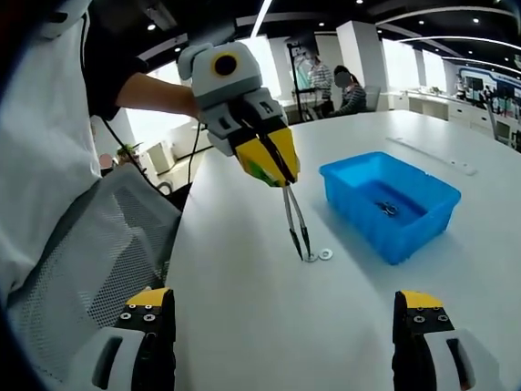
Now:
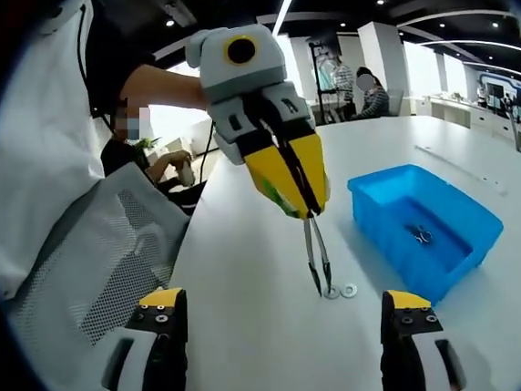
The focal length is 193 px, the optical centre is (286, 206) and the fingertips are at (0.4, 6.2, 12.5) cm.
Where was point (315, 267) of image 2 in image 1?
[294, 231]
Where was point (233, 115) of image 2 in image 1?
[222, 117]
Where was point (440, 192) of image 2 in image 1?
[403, 173]
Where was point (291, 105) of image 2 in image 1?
[267, 106]
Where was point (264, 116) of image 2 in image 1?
[245, 116]
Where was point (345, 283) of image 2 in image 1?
[322, 249]
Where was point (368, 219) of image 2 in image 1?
[340, 198]
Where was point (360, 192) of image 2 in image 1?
[331, 176]
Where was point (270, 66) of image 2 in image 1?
[248, 76]
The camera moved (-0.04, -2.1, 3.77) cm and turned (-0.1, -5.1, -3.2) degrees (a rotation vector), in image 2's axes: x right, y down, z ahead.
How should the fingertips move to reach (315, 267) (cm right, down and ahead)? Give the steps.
In image 1: (294, 231)
Lens distortion: small
Corrected for the turn = (294, 231) rotated by (0.1, 5.1, 3.2) degrees = (310, 232)
Disparity in y = 232 - 267 = -35 px
Pixels from centre = 232 - 206 = 26 px
Depth = (focal length * move down - pixels from centre * move ahead) / disparity = (193 * (-2.1) - 26 * 3.77) / (-35) = (-405.3 - 98.02) / (-35) = -503.32 / (-35) = 14.4 cm
Right of the camera ~ 2.2 cm
Down from the camera ~ 4.8 cm
Offset = (right, down, depth) - fingertips = (2.2, 4.8, 14.4) - (0.4, 6.2, 12.5) = (1.8, -1.4, 1.9) cm
Is that point where the fingertips would close? no
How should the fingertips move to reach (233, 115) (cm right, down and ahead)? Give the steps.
In image 1: (222, 117)
Lens distortion: too large to triangulate
Depth by eye ~ 13.8 cm
Right of the camera ~ -4.2 cm
Down from the camera ~ -7.3 cm
Offset = (right, down, depth) - fingertips = (-4.2, -7.3, 13.8) - (0.4, 6.2, 12.5) = (-4.6, -13.5, 1.3) cm
Is that point where the fingertips would close? no
